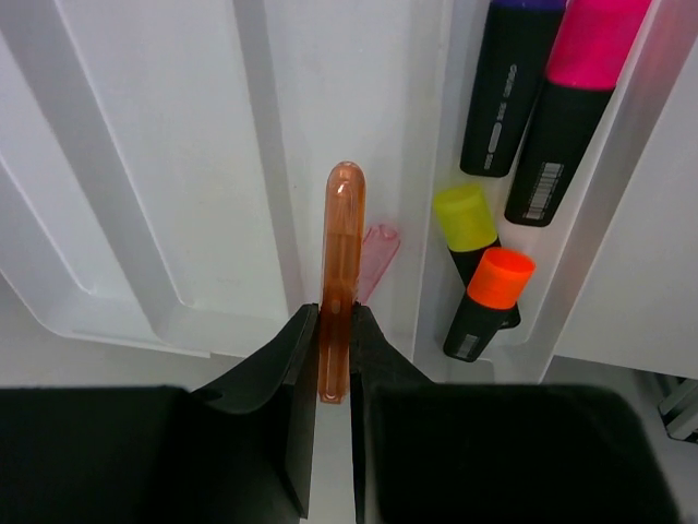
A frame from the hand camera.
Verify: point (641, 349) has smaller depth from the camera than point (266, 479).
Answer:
no
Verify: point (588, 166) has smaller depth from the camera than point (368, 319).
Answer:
no
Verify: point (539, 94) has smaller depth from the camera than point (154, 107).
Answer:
yes
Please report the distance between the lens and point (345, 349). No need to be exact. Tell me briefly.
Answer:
14 centimetres from the camera.
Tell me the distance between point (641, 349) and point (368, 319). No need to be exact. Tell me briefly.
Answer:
Around 25 centimetres, point to point.
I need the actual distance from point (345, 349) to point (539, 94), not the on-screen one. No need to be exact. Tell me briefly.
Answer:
Looks like 13 centimetres.
